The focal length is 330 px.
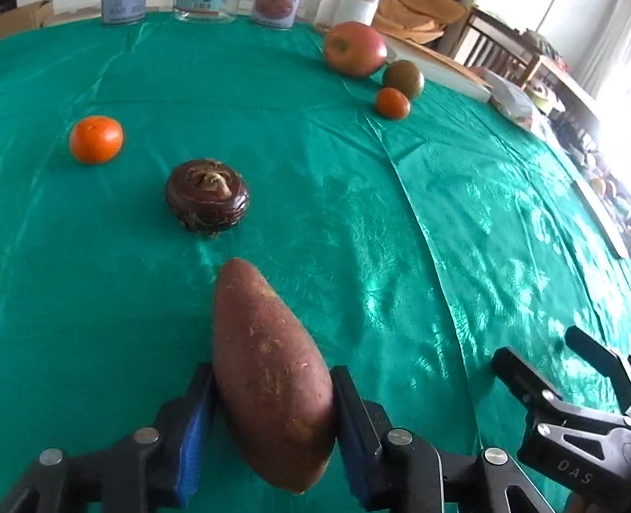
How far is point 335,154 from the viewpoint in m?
0.231

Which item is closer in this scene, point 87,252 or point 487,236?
point 87,252

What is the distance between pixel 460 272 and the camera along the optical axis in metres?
0.204

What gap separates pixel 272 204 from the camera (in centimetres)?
18.4

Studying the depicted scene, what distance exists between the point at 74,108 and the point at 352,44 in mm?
267

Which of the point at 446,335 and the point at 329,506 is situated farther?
the point at 446,335

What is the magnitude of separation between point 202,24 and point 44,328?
0.421m

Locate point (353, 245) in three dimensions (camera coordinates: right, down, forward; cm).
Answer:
(2.1, -0.6, 18.5)

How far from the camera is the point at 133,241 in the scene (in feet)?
0.471

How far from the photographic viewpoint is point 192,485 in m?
0.065

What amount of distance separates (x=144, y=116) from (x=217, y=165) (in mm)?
100

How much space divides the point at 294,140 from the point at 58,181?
0.160m

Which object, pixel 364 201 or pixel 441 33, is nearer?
pixel 364 201

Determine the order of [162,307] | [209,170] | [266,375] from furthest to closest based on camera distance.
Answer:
[209,170] → [162,307] → [266,375]

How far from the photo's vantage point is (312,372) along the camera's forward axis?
9.7 centimetres

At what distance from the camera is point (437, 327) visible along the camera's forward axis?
0.565 feet

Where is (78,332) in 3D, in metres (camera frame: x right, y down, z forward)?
(-0.099, 0.031, 0.111)

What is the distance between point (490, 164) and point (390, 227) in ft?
0.698

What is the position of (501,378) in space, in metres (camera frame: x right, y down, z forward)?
(0.111, 0.067, 0.161)

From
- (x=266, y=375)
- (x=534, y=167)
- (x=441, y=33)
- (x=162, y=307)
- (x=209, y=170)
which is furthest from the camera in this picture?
(x=441, y=33)

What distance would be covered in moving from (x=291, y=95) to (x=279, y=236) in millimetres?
163

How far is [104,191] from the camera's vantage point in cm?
15.4

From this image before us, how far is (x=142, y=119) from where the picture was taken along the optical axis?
0.198 meters
